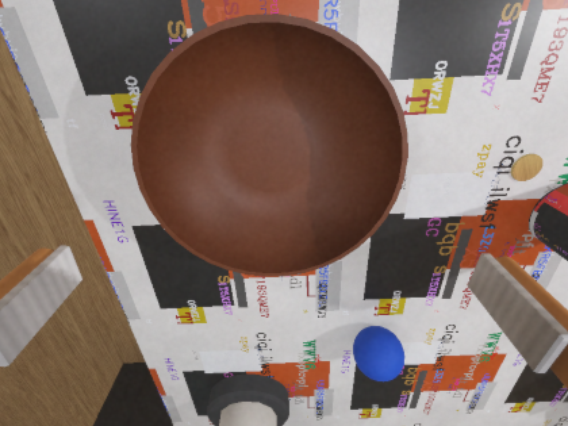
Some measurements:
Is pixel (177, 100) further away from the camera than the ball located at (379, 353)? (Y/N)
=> N
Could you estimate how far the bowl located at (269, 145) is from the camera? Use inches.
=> 7.3
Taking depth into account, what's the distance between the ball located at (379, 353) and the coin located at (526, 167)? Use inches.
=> 7.1
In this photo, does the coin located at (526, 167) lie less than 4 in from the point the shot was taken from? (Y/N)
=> N
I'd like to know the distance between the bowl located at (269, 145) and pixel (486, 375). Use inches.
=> 13.8
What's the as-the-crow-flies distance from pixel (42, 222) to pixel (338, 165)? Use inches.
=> 54.3
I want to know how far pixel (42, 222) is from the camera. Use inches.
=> 44.9
